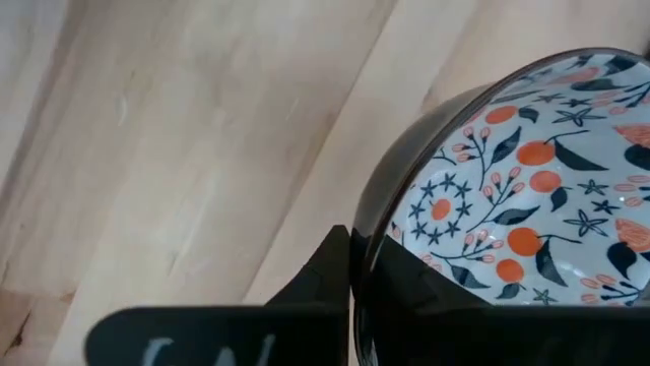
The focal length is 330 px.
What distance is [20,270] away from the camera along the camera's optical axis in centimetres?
17.4

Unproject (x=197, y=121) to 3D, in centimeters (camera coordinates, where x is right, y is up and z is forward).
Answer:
(-7.0, 3.5, 17.7)

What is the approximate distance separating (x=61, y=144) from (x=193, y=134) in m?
0.062

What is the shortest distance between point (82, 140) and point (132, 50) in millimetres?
52

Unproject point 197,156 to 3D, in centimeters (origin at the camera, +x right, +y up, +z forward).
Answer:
(-7.3, 1.7, 18.3)

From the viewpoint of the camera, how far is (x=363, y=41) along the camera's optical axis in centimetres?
19.0

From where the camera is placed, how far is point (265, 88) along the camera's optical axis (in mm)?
182

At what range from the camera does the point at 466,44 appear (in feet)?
0.686

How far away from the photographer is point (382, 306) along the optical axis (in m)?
0.076

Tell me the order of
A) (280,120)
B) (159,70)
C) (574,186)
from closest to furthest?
(574,186), (159,70), (280,120)

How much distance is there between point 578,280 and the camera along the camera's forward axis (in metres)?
0.138

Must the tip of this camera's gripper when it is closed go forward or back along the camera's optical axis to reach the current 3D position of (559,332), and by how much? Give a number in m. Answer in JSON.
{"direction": "back", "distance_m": 0.074}

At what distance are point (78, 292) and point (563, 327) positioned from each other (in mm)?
230

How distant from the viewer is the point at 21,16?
144 mm

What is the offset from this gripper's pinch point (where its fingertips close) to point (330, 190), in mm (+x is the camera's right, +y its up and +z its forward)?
(-8, 16, 103)

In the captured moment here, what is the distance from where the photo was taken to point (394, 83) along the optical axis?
0.203m

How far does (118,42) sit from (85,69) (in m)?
0.020

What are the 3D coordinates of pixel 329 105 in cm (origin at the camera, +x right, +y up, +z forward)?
(0.1, 4.8, 19.5)

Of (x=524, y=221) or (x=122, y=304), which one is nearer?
(x=524, y=221)

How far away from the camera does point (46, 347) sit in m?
0.190

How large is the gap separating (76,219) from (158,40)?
0.342 ft

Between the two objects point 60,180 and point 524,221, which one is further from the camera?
point 60,180

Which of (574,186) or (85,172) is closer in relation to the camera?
(574,186)

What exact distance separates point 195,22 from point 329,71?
0.074 meters

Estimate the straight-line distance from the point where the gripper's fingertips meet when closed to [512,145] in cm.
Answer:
7.6

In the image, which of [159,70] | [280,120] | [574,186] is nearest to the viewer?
[574,186]

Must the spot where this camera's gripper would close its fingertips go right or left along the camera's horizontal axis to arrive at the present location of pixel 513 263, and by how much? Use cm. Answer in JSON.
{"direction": "right", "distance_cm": 7.0}
